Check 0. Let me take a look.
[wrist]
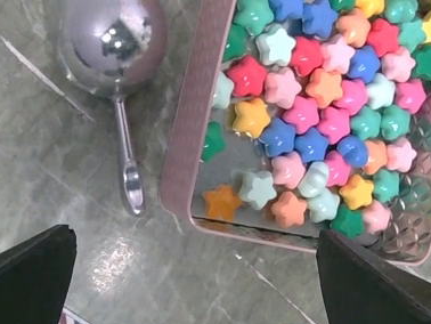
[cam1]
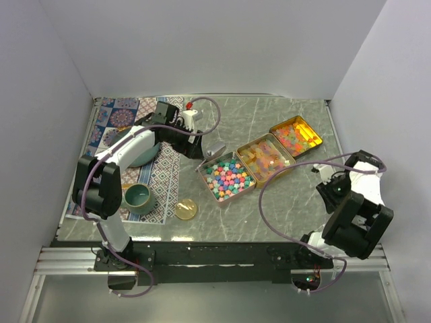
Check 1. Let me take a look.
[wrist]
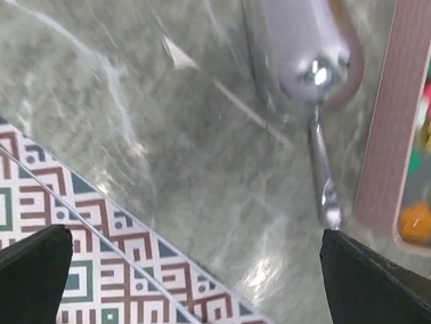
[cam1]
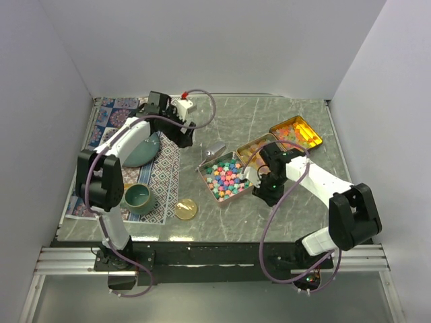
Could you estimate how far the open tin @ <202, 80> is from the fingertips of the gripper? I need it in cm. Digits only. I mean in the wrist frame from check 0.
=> 10.6
